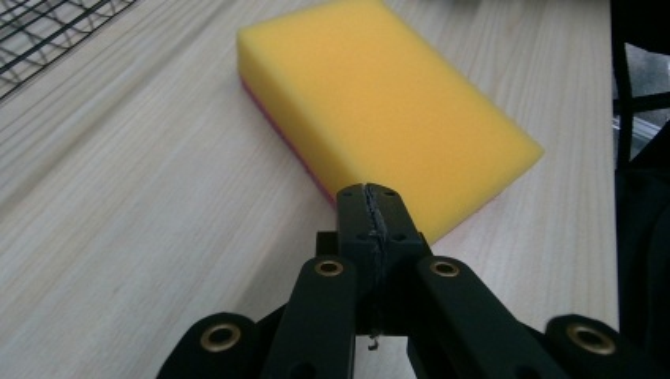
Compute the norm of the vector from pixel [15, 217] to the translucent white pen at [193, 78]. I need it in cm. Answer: Not in view
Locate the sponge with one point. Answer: [387, 111]
